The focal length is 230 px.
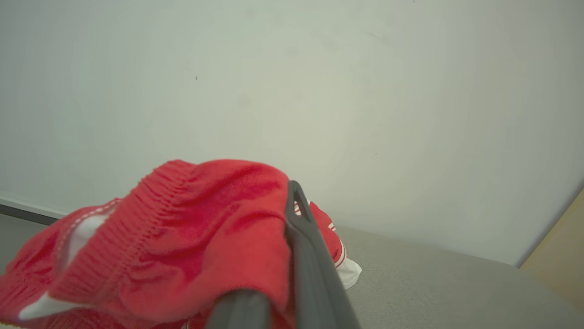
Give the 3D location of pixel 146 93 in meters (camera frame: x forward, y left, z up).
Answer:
(0.577, 0.389, 0.237)

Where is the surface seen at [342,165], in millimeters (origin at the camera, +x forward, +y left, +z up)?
(681, -153, 52)

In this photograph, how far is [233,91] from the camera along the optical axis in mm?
589

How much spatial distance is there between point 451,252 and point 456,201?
0.623 feet

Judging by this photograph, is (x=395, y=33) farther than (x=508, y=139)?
No

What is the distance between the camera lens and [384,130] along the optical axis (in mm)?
642

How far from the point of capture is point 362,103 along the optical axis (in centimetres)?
61.2

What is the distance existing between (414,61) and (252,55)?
0.423 m

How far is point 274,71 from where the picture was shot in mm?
574

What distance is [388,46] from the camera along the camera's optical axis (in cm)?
55.4

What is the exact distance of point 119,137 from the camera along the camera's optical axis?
61.4 centimetres

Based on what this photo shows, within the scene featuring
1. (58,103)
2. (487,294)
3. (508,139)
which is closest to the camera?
(487,294)

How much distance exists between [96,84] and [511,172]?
1285 mm

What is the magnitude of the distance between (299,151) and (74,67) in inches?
25.03

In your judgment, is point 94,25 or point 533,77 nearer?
point 94,25

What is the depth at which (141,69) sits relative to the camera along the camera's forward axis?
55.5 centimetres

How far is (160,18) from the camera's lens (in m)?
0.515

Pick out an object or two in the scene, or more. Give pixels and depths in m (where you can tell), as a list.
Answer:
- grey seat (433, 283): 0.474 m
- jersey (340, 262)
